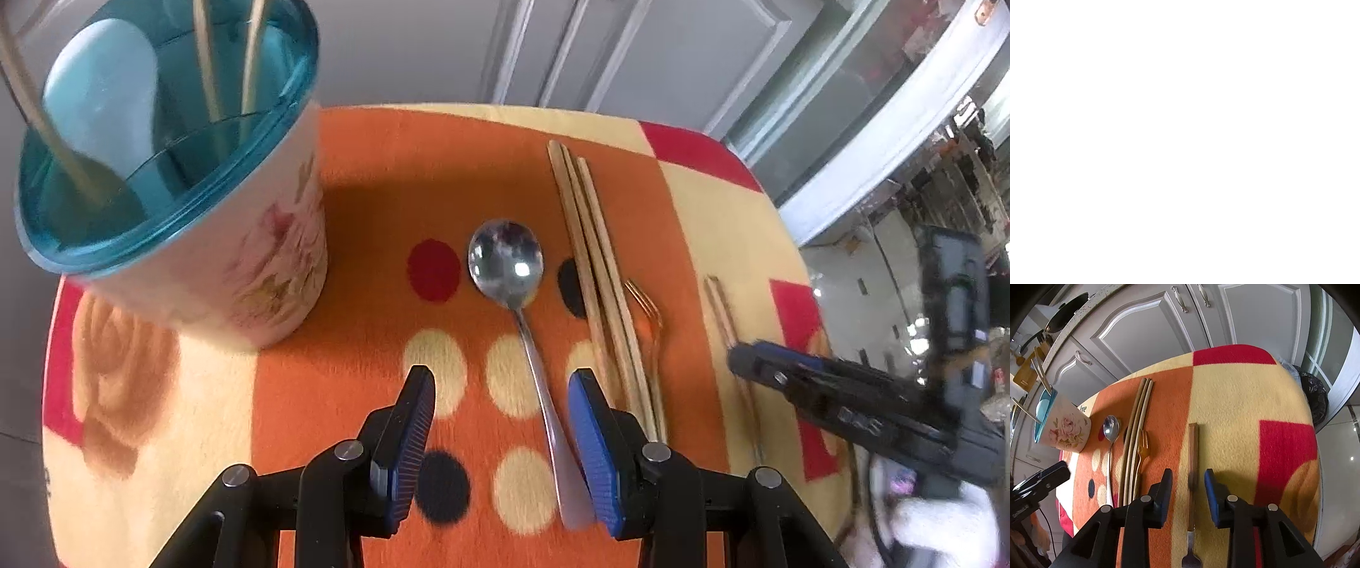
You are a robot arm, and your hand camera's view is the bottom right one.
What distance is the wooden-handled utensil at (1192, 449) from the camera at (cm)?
Roughly 14.2 centimetres

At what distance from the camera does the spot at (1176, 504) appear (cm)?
Roughly 13.0 centimetres

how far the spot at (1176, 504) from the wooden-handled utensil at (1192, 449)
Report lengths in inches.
Roughly 2.4 inches

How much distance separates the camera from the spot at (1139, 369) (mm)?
Roughly 499 millimetres

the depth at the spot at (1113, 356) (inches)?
Roughly 16.2 inches

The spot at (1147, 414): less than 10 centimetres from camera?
No

